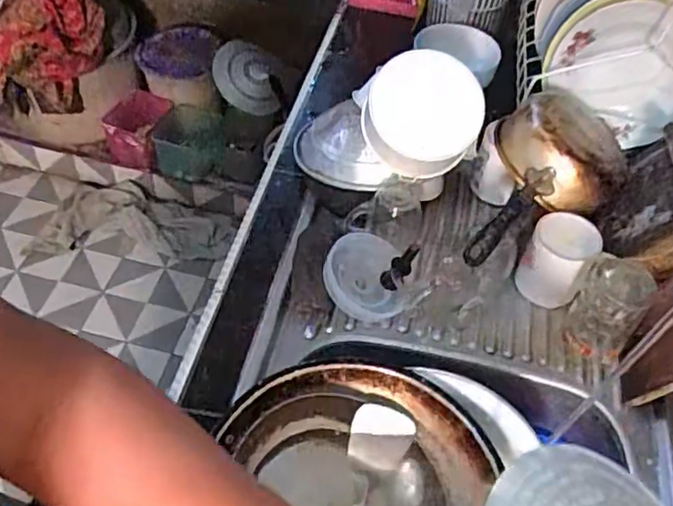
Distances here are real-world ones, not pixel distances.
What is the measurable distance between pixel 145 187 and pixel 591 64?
1.58 m

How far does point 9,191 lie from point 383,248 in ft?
5.54

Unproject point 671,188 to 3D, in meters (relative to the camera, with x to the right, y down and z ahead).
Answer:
(0.420, -0.080, 0.781)

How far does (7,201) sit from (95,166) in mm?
297

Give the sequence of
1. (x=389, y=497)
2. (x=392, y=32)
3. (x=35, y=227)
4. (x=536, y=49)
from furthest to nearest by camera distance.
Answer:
(x=35, y=227) > (x=392, y=32) > (x=536, y=49) > (x=389, y=497)

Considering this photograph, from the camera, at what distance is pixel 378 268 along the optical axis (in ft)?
2.67

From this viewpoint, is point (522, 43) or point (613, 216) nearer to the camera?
point (613, 216)

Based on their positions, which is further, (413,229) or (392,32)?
(392,32)

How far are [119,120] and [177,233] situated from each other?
43.0 centimetres

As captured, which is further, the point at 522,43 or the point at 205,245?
the point at 205,245

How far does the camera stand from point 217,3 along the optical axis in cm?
196.1

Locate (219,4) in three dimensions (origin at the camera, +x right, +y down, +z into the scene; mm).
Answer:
(-368, -783, 1962)

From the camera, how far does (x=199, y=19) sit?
2.04m

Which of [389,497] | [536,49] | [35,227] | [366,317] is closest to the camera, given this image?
[389,497]

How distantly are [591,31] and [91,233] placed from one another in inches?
61.88

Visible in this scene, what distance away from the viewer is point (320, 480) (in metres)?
0.66

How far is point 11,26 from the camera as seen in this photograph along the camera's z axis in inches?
67.06

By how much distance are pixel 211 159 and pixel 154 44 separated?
0.49 metres

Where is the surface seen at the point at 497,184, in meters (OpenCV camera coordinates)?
(0.235, -0.100, 0.908)

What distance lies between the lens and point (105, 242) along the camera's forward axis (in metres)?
1.95

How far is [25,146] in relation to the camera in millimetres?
2134

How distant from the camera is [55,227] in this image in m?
1.97

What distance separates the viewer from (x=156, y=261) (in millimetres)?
1932
